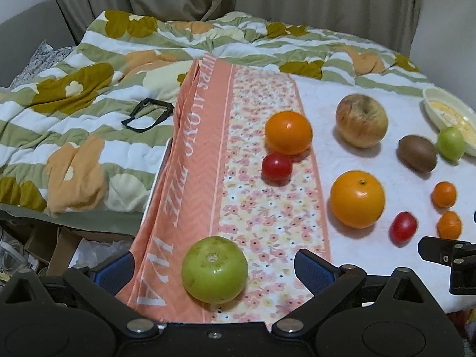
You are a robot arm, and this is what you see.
Measured lengthwise in real life, which is shorter, the red fruit located at (275, 165) or the green fruit located at (215, 268)?
(A) the green fruit (B) the red fruit
Answer:
B
With respect to the image's vertical axis, is the red fruit located at (275, 165) displaced down or up from the green fruit located at (215, 268)?
(A) up (B) down
Answer:
A
Seen from the camera, does the red fruit located at (275, 165) have to move closer or farther to get over to the green fruit located at (215, 268)?
(A) farther (B) closer
Answer:
B
